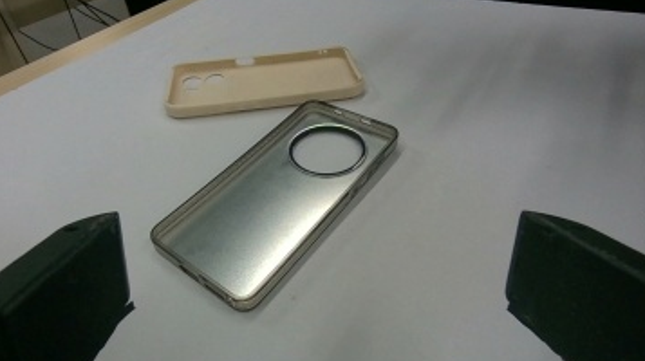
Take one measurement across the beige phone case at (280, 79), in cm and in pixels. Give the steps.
Real span ≈ 17.0 cm
Edge pixels: (169, 92), (357, 71)
Span in the image = √((357 - 169)² + (92 - 71)²) = 189 px
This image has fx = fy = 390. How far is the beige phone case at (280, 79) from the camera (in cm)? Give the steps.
Depth = focal length · real span / span in the image = 390 · 17.0 / 189 = 35.1 cm
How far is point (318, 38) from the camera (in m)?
0.419
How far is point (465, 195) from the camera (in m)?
0.248
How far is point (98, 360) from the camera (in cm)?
18.4
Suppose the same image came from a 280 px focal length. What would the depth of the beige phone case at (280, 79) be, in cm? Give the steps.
Depth = focal length · real span / span in the image = 280 · 17.0 / 189 = 25.2 cm
